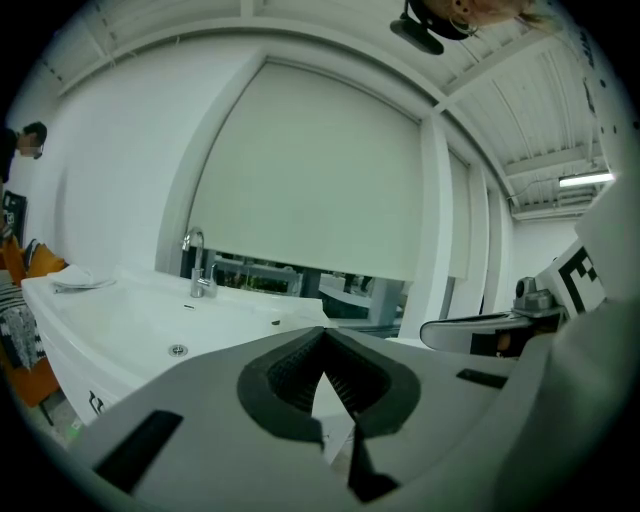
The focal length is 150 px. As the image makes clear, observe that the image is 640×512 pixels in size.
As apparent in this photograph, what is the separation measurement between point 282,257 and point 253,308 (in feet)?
1.060

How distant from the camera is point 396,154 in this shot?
994 mm

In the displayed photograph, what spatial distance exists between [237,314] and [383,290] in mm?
1277

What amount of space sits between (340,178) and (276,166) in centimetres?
38.3

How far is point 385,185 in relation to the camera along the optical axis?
0.960m

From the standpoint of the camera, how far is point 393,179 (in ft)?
3.222

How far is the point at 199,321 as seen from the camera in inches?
15.60

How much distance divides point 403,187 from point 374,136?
0.448 meters

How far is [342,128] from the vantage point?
2.828 ft

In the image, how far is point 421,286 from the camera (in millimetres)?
998

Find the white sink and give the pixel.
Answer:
[131,321]

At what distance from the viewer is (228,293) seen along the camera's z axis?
0.544 m

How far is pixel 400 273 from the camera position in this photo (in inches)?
39.80

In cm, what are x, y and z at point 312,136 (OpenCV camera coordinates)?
(-5.5, -73.5, 80.7)

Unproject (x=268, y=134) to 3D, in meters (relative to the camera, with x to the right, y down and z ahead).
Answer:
(-0.313, -0.709, 0.734)

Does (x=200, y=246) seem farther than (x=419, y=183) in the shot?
No

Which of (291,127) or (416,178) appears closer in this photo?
(291,127)

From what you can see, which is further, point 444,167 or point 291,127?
point 444,167
